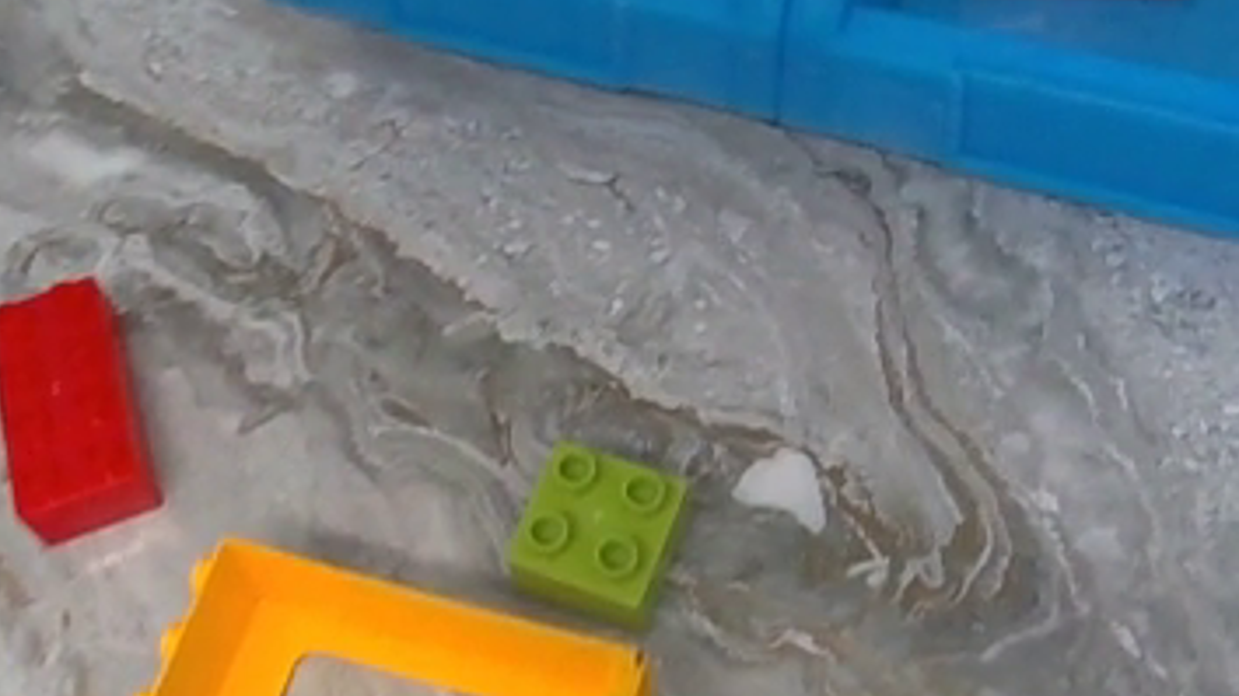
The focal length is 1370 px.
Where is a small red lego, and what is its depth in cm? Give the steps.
Location: (78, 466)
Edge pixels: (3, 427), (132, 395)
Size in pixels = √((132 − 3)² + (427 − 395)²) = 133 px
Physical size ≈ 3.3 cm
Depth = focal length × physical size ÷ size in pixels = 1370 × 3.3 ÷ 133 = 34.0 cm
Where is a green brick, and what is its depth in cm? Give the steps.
Location: (600, 522)
Edge pixels: (570, 607), (623, 459)
Size in pixels = √((623 − 570)² + (607 − 459)²) = 157 px
Physical size ≈ 3.5 cm
Depth = focal length × physical size ÷ size in pixels = 1370 × 3.5 ÷ 157 = 30.5 cm
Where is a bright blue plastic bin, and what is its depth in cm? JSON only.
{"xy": [1216, 127], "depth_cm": 28.5}
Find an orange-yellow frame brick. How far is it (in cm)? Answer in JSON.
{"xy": [267, 610], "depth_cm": 31.7}
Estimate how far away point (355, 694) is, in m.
0.309
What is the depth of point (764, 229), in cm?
35.5
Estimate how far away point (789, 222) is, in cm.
35.5
